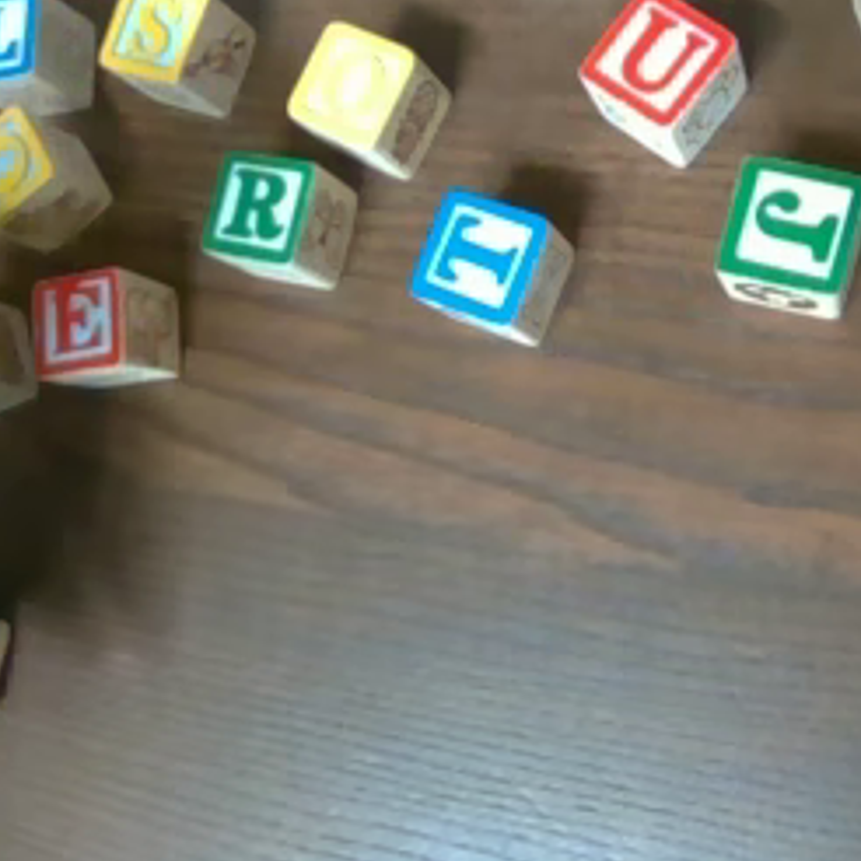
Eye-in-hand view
How wide is the yellow-faced cube at pixel [365, 106] from the gripper's point of view? Roughly is fine.
Answer:
roughly 39 mm
How wide is the red-faced cube at pixel [663, 71] from the gripper's point of view? Roughly is fine.
Answer:
roughly 37 mm
